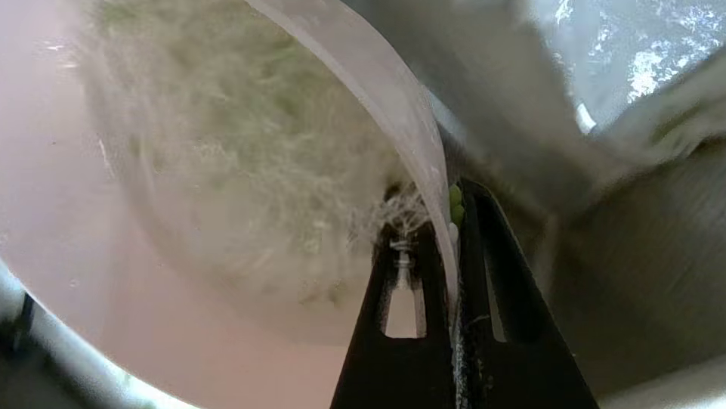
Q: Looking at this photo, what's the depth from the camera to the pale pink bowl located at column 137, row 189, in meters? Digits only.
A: 0.195
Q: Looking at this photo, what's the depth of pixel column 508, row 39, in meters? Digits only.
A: 0.357
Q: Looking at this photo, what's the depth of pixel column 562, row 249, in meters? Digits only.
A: 0.419
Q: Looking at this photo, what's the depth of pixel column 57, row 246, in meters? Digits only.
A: 0.184
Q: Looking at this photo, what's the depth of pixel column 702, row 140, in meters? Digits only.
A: 0.327
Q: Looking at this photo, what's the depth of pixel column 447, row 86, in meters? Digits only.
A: 0.396
